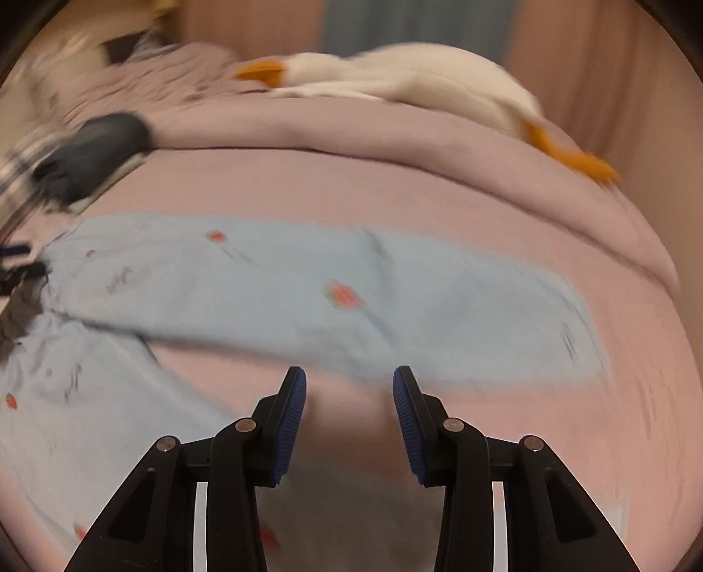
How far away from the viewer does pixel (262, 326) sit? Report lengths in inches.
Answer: Pixel (262, 326) sits about 7.0 in away.
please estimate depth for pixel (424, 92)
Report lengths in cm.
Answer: It's about 39.6 cm away.
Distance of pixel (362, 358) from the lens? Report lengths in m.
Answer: I'd say 0.168 m.
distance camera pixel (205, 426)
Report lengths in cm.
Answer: I'd say 12.5 cm.
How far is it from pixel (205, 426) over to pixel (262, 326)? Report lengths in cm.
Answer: Close to 7.7 cm.
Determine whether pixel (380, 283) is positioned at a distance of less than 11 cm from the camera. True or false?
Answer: False
